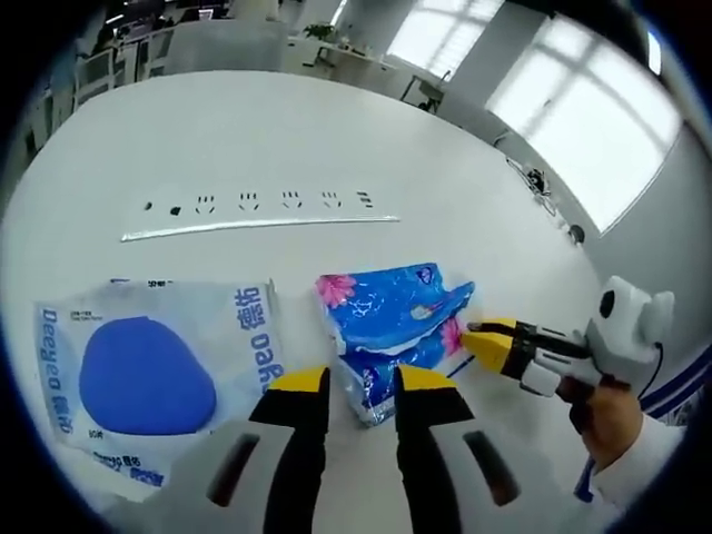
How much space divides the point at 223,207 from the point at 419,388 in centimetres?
20.3

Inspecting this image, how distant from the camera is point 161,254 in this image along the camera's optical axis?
0.434 ft

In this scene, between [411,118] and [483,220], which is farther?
[411,118]

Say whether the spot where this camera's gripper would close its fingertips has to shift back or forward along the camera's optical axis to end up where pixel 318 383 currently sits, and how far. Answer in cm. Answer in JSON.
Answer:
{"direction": "back", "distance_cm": 3.0}

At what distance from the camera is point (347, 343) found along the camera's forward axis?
0.125 meters

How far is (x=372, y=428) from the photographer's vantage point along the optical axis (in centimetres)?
13.1

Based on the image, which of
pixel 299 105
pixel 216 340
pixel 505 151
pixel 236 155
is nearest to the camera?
pixel 216 340

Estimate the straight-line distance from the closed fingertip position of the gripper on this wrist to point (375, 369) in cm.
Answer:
3.7

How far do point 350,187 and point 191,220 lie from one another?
0.176 m

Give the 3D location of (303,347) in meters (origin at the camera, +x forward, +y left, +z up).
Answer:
(0.146, 0.039, -0.055)

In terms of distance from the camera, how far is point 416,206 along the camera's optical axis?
0.975 feet

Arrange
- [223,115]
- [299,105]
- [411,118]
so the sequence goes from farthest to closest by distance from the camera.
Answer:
[411,118], [299,105], [223,115]

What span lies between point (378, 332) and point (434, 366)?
0.210 feet

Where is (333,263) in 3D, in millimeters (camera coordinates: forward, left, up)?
(194, 24, 2)

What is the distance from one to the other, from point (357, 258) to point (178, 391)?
174 mm

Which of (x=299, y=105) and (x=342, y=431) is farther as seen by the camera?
(x=299, y=105)

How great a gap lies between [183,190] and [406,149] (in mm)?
380

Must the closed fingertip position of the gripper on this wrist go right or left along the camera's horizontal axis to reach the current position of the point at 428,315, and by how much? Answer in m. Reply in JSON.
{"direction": "right", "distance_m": 0.054}

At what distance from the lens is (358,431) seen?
127 mm

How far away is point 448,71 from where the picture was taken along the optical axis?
78.90 inches

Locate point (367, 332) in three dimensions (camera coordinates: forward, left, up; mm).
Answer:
(150, -3, -44)

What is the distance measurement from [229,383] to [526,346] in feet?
0.684

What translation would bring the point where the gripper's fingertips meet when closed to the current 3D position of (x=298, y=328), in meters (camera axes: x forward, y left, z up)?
(0.028, 0.041, 0.007)

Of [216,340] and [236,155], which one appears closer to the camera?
[216,340]

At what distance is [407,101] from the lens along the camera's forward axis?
243.5 cm

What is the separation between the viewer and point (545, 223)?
2.174 ft

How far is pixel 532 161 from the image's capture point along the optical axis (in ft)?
5.268
